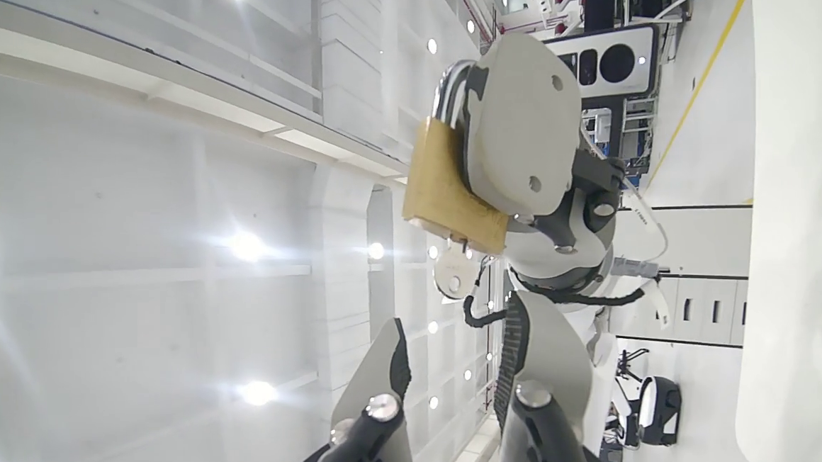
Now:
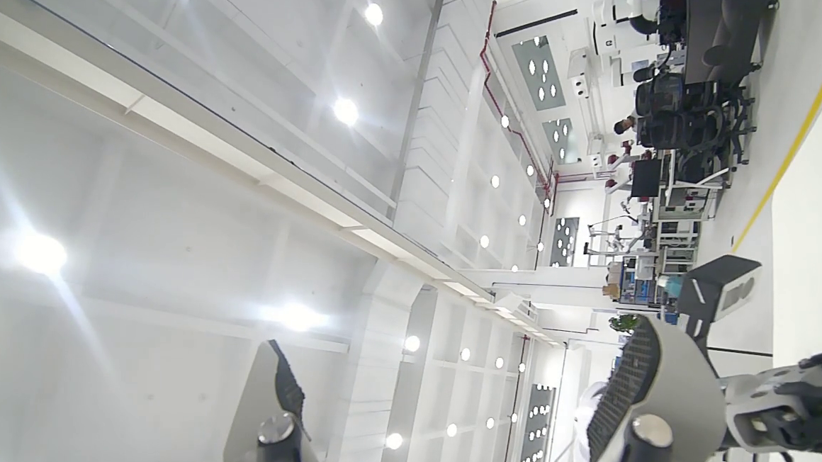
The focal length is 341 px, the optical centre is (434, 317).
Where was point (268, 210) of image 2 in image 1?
[170, 129]
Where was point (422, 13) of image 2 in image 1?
out of view
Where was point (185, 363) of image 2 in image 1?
[137, 322]
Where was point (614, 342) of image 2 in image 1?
hidden
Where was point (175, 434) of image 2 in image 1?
[154, 394]
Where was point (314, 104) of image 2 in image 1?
out of view
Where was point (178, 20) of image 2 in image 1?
out of view
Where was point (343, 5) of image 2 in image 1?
out of view
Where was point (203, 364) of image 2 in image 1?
[157, 319]
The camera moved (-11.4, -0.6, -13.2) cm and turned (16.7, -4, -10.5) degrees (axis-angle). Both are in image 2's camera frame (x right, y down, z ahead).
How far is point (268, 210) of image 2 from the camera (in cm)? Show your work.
Match in image 1: (170, 129)
Lens distortion: too large to triangulate
Depth by eye ≈ 351.0 cm
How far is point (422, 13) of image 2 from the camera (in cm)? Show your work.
Match in image 1: out of view, so can't triangulate
Depth by eye ≈ 494.8 cm
